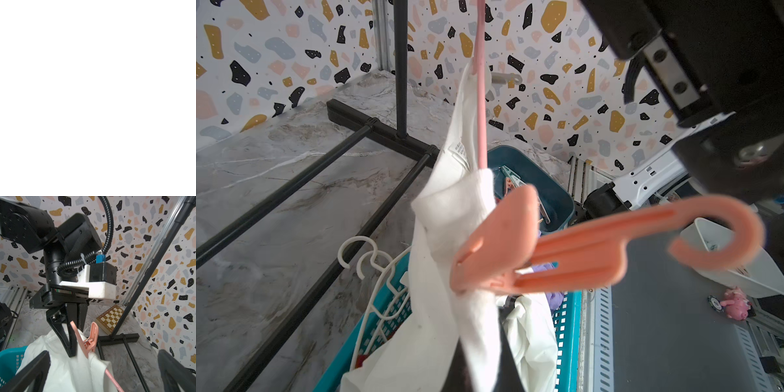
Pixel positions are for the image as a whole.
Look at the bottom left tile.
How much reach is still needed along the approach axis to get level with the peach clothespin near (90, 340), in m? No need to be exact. About 0.05 m, forward only.
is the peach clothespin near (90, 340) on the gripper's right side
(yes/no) No.
